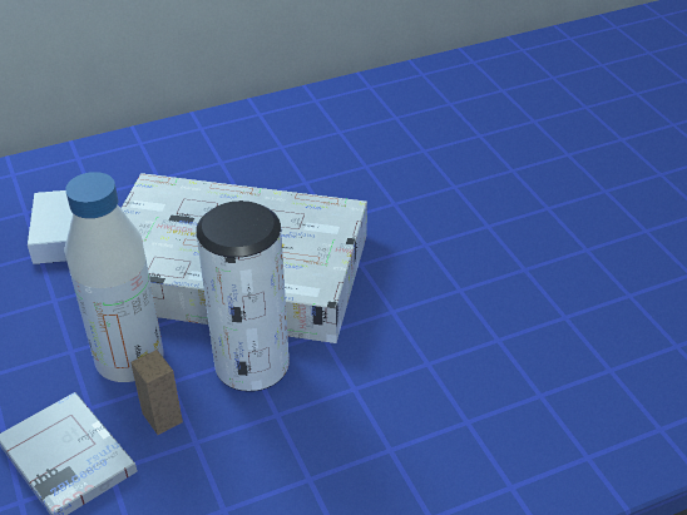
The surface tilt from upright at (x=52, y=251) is 0°.
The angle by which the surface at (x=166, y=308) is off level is 90°.
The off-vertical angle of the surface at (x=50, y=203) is 90°.
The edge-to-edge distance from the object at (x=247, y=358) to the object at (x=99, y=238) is 1.5 inches.
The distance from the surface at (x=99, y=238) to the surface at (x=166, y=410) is 4.8 inches.
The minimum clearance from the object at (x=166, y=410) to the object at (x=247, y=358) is 1.5 inches.
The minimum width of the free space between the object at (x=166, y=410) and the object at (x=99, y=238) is 1.2 inches.
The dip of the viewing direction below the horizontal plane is 42°.
